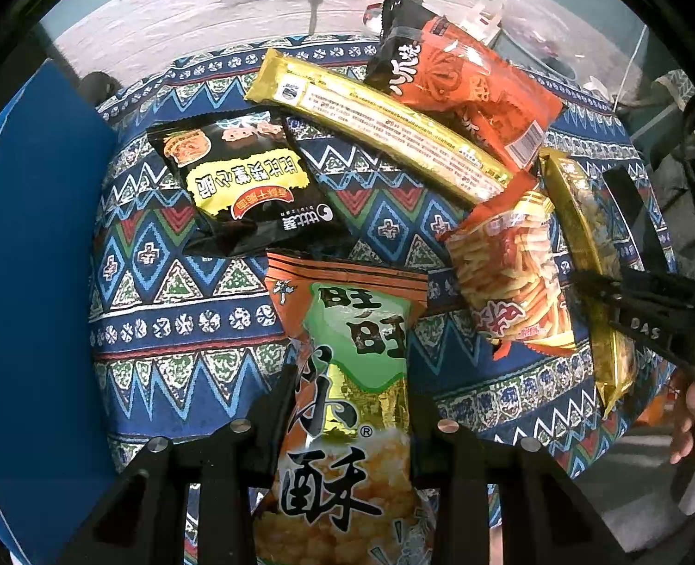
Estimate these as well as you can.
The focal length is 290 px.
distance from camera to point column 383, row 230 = 17 centimeters
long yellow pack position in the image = column 381, row 125
